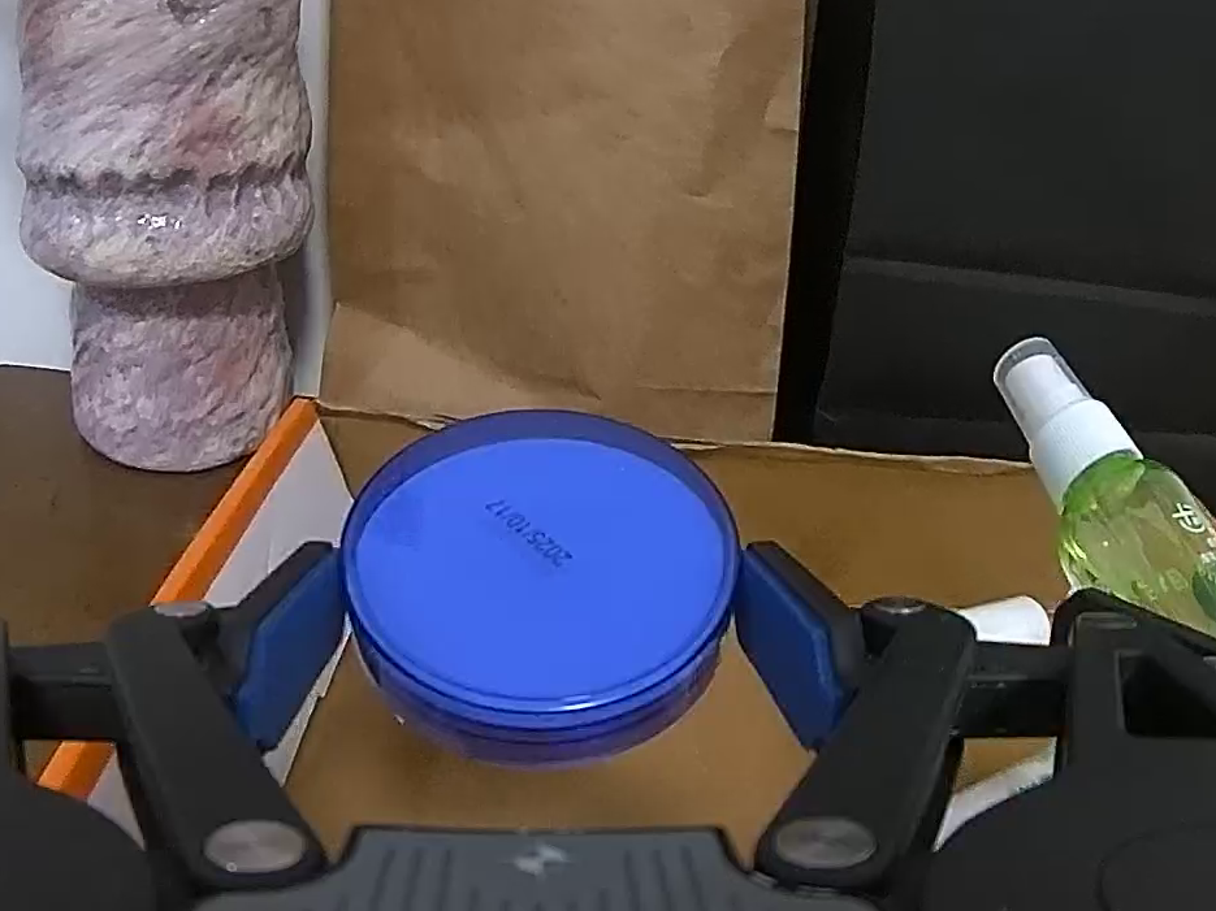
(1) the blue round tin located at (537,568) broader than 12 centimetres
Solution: no
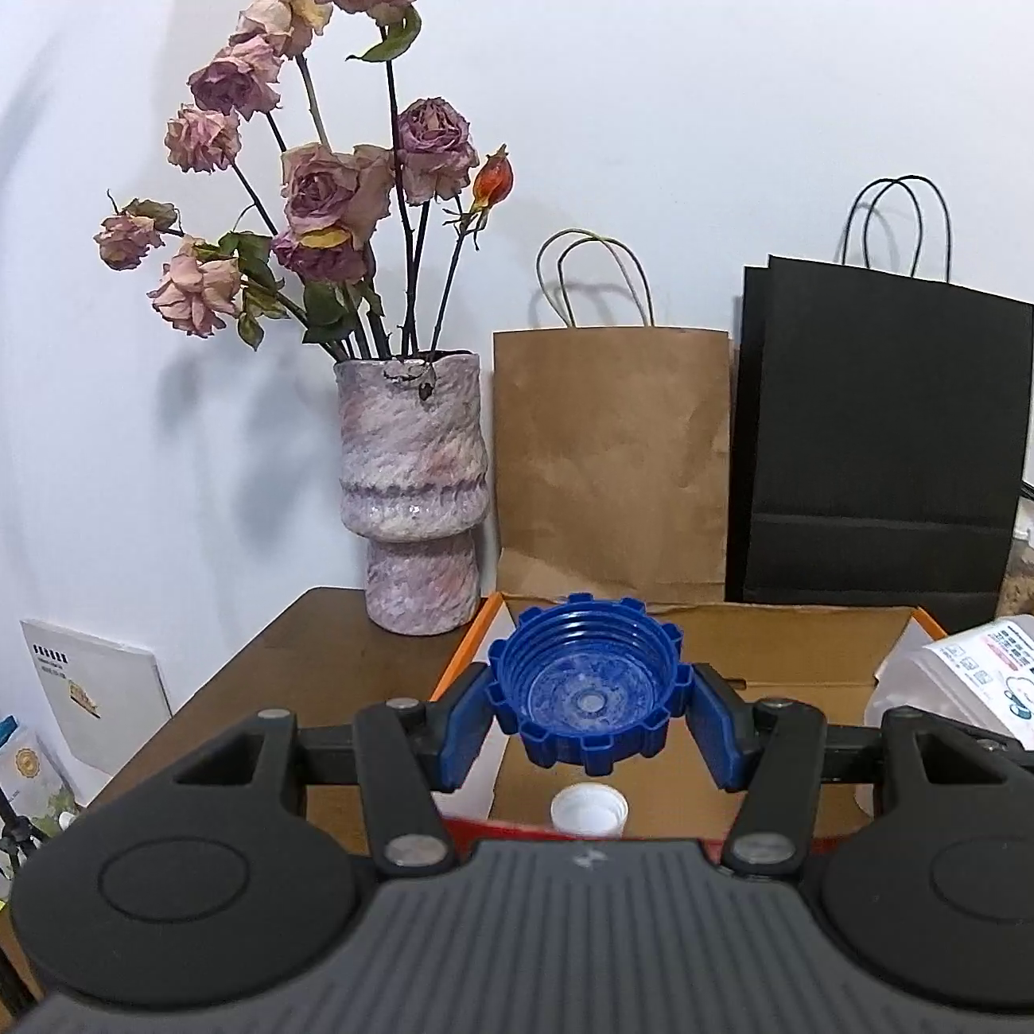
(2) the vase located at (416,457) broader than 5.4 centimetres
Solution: yes
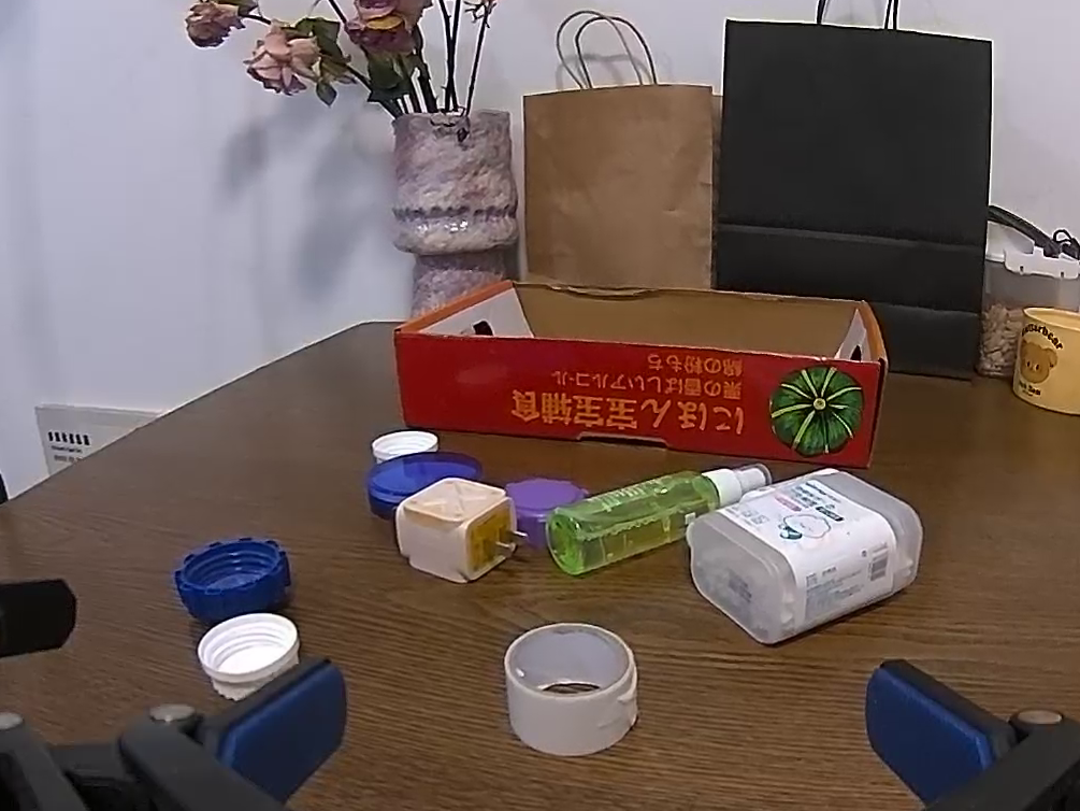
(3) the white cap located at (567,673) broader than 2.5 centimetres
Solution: yes
